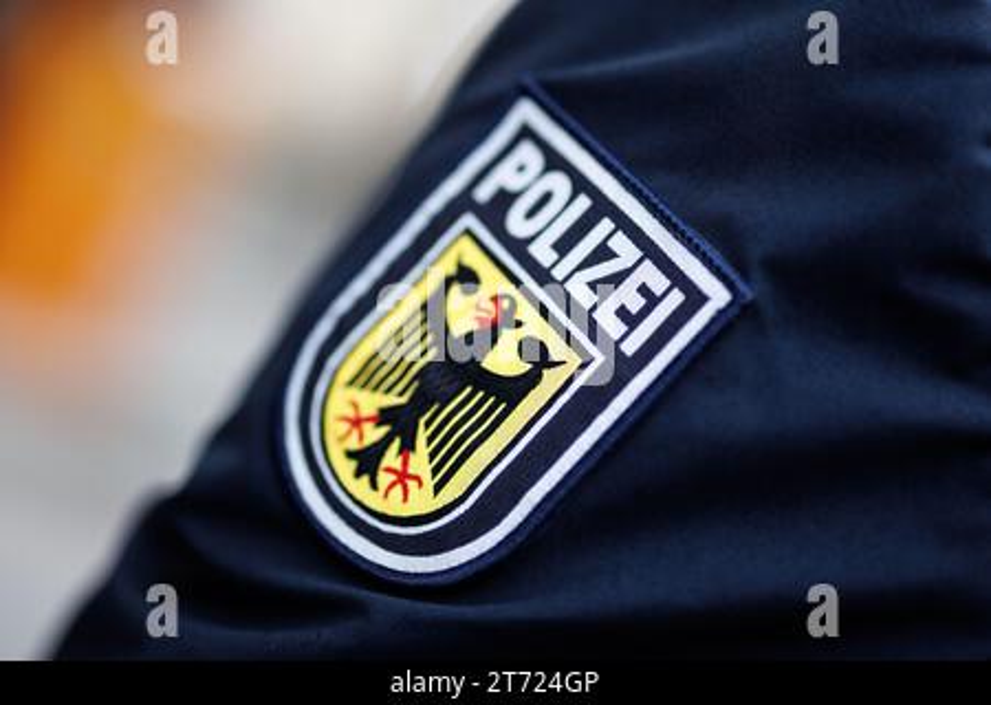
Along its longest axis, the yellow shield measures 5.2 cm.
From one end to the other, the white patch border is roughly 8.9 cm.
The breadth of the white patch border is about 5.6 cm.
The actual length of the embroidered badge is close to 9.1 cm.
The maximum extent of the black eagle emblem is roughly 4.6 cm.
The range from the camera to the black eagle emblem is 39.3 cm.
